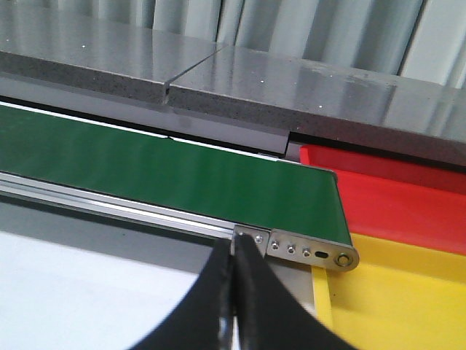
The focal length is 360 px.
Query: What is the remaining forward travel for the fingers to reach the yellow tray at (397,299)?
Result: 199 mm
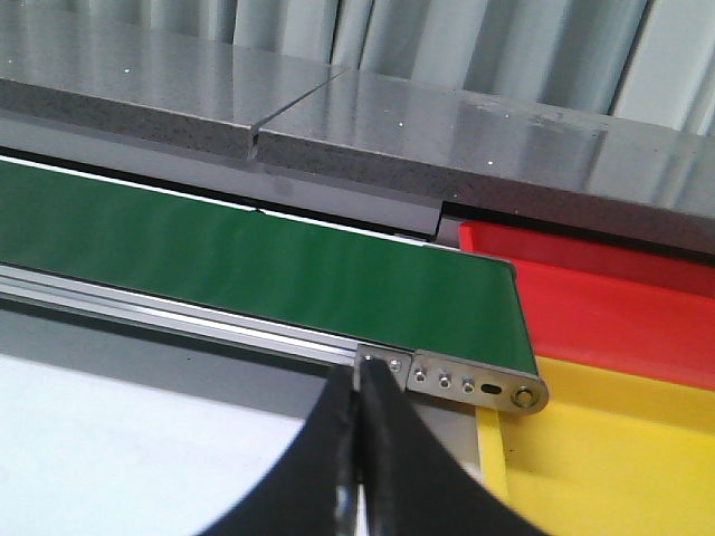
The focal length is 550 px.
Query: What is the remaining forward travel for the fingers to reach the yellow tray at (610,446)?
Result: 210 mm
